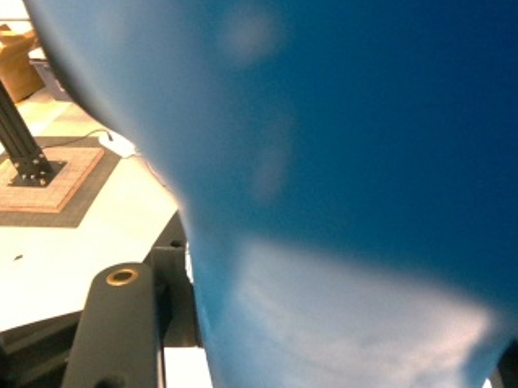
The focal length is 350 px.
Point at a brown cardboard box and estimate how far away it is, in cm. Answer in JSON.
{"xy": [20, 77], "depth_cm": 208.2}
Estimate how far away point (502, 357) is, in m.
0.065
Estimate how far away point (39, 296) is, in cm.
109.2
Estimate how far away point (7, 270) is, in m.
1.172
